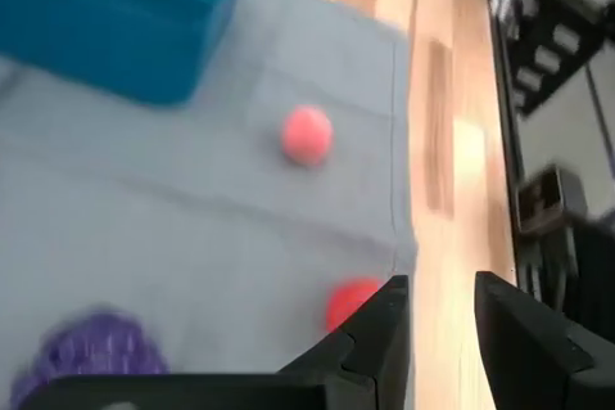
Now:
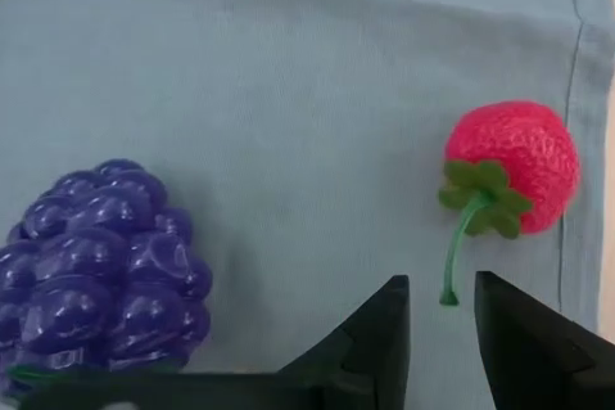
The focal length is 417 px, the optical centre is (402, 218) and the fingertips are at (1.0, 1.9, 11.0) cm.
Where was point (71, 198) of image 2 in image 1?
[79, 336]
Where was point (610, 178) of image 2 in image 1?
[417, 326]
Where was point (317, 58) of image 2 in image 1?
[235, 246]
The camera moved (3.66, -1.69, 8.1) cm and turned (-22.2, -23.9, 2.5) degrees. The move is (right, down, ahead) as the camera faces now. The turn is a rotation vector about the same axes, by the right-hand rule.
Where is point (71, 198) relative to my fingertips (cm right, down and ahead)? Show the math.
Same point in image 1: (79, 336)
Lens distortion: small
With the camera's turn undone = (79, 336) rotated by (22.2, 23.9, -2.5) degrees = (306, 171)
Parallax in x = 306 - 71 = 235 px
Pixels from centre = 306 - 402 = -96 px
Depth = (focal length × move right - pixels from centre × move ahead) / parallax = (417 × 3.66 - (-96) × 8.1) / 235 = (1526.22 - (-777.6)) / 235 = 2303.82 / 235 = 9.8 cm
Right of the camera = (x - centre x) × depth / focal length = (71 - 402) × 9.8 / 417 = -7.8 cm
Down from the camera = (y - centre y) × depth / focal length = (198 - 218) × 9.8 / 417 = -0.5 cm
From the fingertips = (right, down, depth) - fingertips = (-7.8, -0.5, 9.8) - (1.0, 1.9, 11.0) = (-8.8, -2.4, -1.2) cm
If I closed now, would that point be between the fingertips? no
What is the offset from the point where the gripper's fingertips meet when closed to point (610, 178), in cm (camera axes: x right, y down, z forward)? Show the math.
Same point in image 1: (417, 326)
Lens distortion: small, but the shift is too small to rely on once the turn is undone
Estimated depth ≈ 14.4 cm
Right of the camera = (x - centre x) × depth / focal length = (610 - 402) × 14.4 / 417 = 7.2 cm
Down from the camera = (y - centre y) × depth / focal length = (178 - 218) × 14.4 / 417 = -1.4 cm
From the fingertips = (right, down, depth) - fingertips = (7.2, -1.4, 14.4) - (1.0, 1.9, 11.0) = (6.2, -3.3, 3.4) cm
If I closed now, would that point be between the fingertips? no
